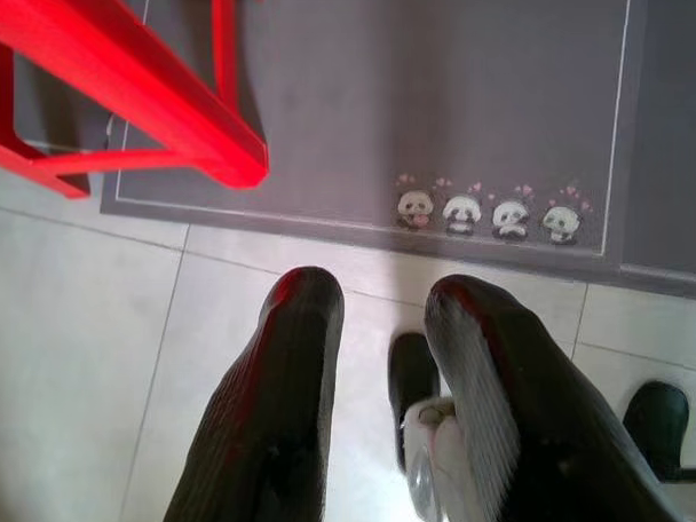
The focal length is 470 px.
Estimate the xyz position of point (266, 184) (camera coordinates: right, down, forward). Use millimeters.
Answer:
(-119, -111, 677)

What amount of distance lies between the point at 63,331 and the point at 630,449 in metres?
0.842

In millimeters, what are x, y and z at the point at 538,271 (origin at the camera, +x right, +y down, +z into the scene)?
(259, 15, 622)

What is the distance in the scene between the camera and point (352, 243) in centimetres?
65.7

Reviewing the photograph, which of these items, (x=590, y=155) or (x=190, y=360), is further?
(x=190, y=360)

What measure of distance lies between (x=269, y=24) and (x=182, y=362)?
51.9 cm

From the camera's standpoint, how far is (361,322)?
654 mm

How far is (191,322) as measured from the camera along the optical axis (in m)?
0.698

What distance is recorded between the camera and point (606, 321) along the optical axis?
61.2 centimetres

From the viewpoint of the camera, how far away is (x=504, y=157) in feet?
2.068

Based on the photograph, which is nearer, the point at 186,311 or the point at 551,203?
the point at 551,203

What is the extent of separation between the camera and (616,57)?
2.036 ft

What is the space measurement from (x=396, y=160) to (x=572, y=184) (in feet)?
0.792

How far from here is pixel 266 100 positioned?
0.678 meters

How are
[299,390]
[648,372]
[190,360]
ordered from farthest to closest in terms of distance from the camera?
[190,360] → [648,372] → [299,390]

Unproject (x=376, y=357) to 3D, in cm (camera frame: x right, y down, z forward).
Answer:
(4.0, 13.6, 64.9)

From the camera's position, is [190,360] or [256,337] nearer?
[256,337]

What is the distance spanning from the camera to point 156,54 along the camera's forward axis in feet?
1.395

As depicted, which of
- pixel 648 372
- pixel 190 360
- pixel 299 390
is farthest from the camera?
pixel 190 360

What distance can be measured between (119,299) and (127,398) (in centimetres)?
15.4

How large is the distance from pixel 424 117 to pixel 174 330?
1.585ft

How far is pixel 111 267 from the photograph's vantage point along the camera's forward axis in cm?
72.7

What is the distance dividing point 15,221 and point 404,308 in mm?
646
